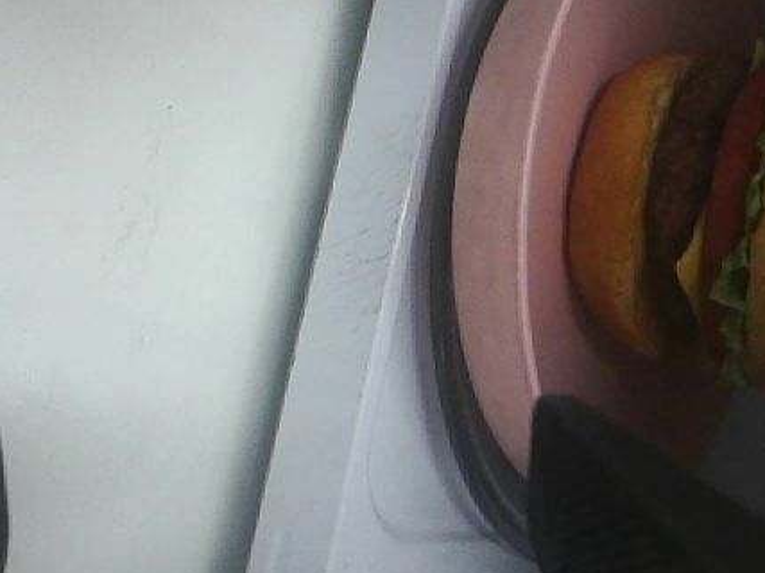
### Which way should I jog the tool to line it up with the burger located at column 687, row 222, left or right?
right

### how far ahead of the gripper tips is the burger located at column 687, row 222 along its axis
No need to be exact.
15 cm

